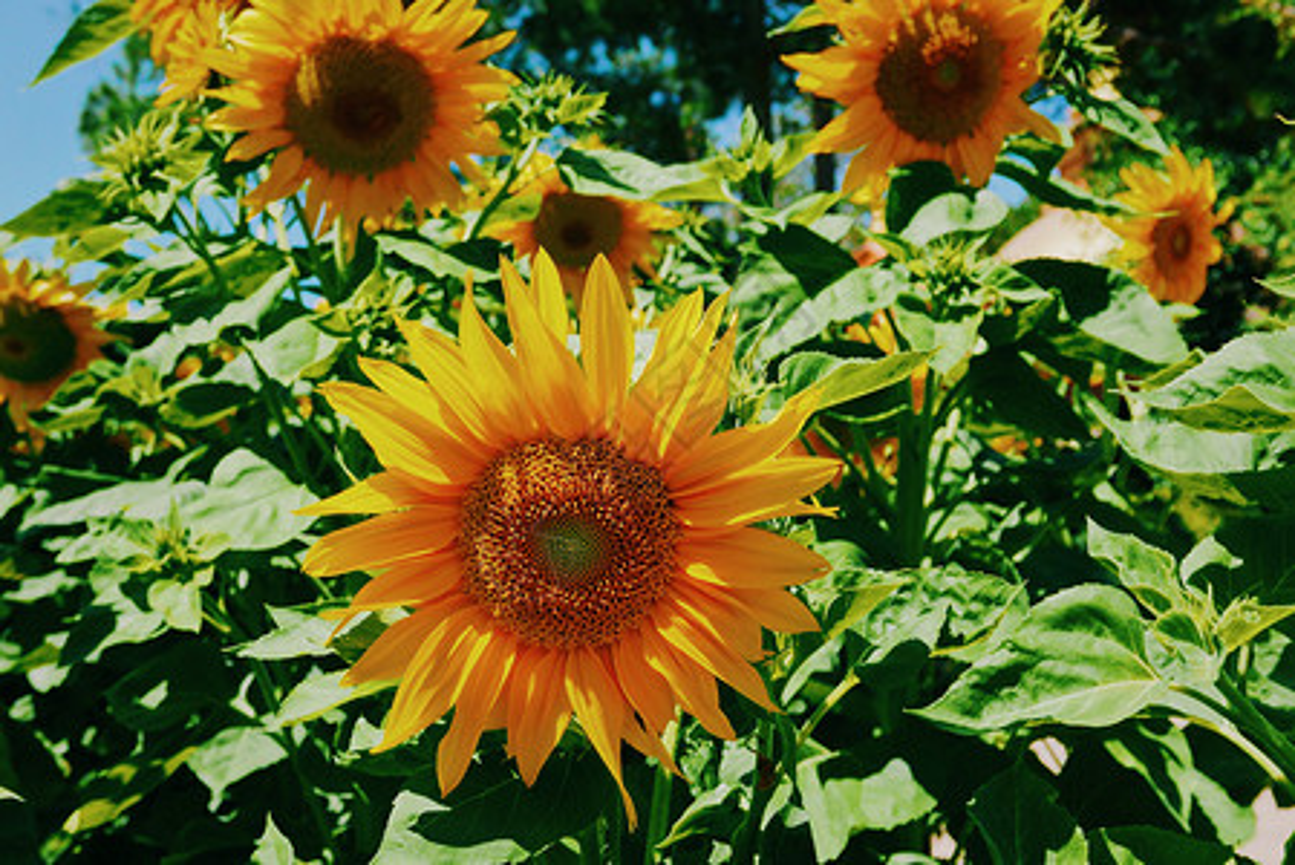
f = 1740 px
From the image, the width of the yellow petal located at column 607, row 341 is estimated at 2cm.
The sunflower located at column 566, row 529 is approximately 20cm in width.
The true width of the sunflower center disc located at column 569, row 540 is 8cm.
